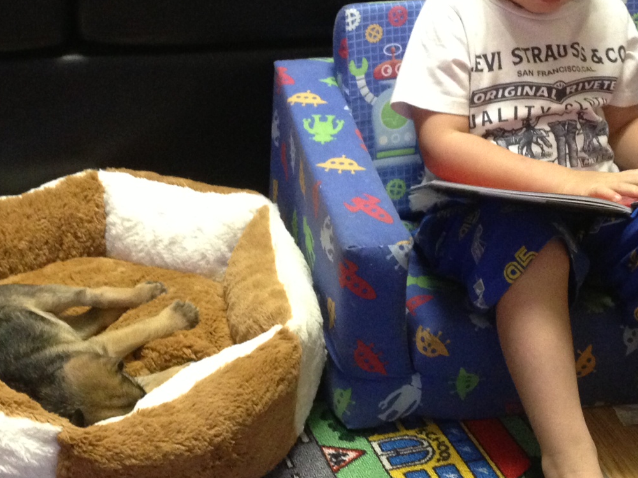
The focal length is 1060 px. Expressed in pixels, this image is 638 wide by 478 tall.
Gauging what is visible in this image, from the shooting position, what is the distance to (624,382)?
1431mm

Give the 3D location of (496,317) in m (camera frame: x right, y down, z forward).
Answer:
(0.22, 0.10, 1.32)

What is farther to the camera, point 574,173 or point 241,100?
point 241,100

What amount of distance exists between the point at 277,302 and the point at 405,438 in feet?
0.81

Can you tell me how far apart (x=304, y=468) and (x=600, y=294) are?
0.45 meters

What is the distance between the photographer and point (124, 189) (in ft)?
5.15

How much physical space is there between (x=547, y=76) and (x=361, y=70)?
11.7 inches

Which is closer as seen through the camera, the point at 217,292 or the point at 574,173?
the point at 574,173

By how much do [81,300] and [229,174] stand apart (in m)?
0.44

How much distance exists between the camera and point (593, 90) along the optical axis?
4.49 ft

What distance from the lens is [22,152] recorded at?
1622 mm

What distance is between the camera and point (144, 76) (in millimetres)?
1619

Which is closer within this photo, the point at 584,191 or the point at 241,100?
the point at 584,191

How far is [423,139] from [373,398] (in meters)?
0.33

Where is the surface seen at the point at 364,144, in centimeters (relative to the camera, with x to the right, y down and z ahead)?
(6, -13, 148)

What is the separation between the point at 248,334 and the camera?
4.40 ft

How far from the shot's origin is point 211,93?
1.66 metres

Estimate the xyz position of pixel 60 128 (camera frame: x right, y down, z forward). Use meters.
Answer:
(-0.40, -0.17, 1.62)

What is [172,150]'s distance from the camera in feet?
5.58

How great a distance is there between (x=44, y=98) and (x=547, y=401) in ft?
2.82

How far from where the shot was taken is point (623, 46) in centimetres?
138
